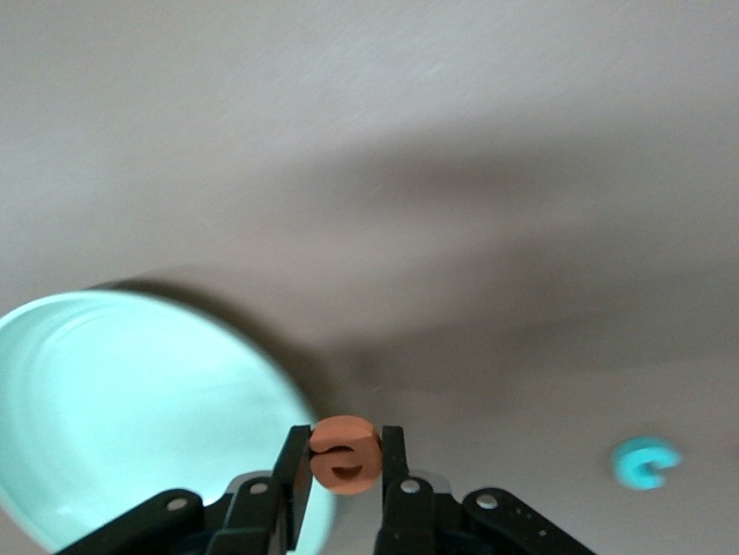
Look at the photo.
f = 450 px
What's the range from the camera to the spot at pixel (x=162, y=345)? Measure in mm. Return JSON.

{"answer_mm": 222}

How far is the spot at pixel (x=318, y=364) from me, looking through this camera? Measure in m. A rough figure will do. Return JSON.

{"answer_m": 0.22}

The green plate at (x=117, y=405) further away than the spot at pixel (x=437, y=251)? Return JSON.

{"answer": true}

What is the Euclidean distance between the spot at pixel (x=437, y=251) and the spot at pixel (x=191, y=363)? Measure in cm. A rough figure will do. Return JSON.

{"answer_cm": 13}

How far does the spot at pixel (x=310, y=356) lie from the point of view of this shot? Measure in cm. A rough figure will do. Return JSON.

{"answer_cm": 22}

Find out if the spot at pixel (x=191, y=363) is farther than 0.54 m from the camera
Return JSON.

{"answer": false}

